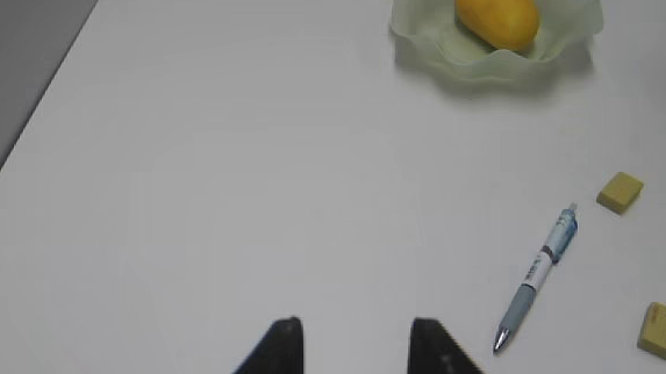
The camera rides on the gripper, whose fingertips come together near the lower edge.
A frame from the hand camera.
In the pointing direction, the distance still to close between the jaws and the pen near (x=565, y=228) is 0.297 metres.
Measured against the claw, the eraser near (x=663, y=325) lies right.
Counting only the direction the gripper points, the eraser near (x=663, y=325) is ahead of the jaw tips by 0.225 metres.
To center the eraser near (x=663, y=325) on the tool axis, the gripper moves 0.206 metres right and 0.135 metres down.
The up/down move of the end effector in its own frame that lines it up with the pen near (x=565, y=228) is 0.097 metres down.
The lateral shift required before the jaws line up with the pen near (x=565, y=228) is 0.164 metres right.
